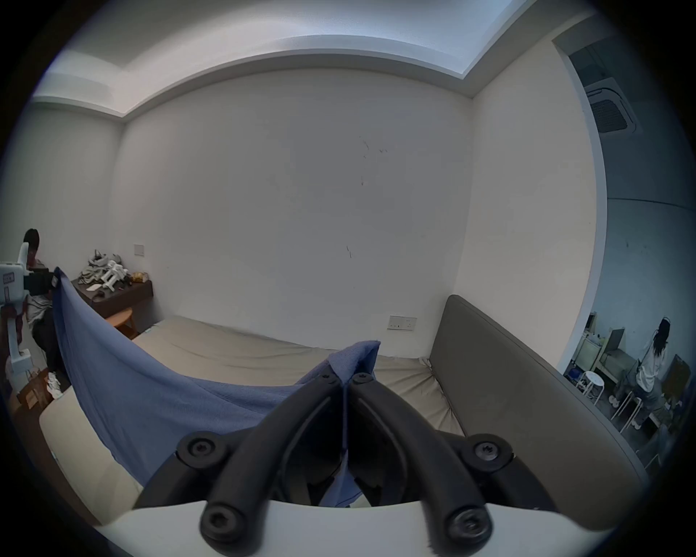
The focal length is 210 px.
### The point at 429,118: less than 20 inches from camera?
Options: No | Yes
No

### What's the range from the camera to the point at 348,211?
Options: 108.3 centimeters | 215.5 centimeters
108.3 centimeters

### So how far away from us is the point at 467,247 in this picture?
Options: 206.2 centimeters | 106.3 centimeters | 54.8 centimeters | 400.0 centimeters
106.3 centimeters

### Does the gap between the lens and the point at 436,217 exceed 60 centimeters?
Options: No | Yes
Yes

